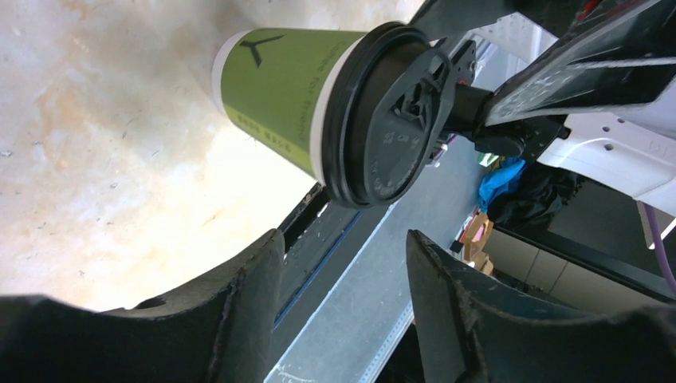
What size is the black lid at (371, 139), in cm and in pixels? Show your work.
Real size ~ 8.3 cm
Opposite edges: (342, 202), (422, 33)
Apparent size = sqrt((422 - 342)**2 + (202 - 33)**2) = 187 px
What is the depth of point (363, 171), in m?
0.144
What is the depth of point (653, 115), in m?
0.330
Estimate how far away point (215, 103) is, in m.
0.210
